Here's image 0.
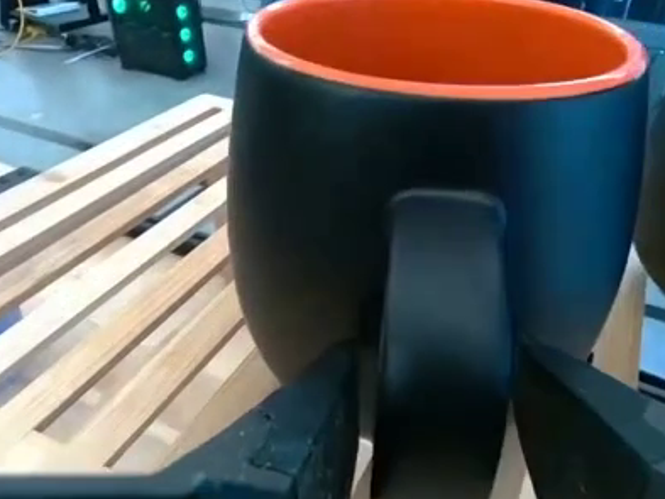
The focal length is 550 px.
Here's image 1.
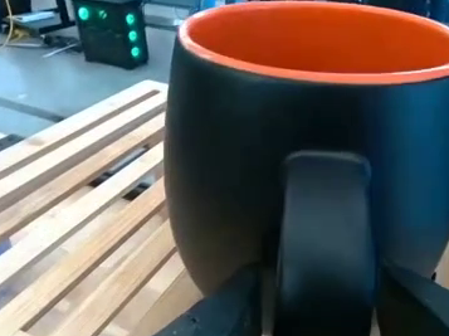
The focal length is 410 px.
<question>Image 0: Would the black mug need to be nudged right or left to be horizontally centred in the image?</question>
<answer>Left.</answer>
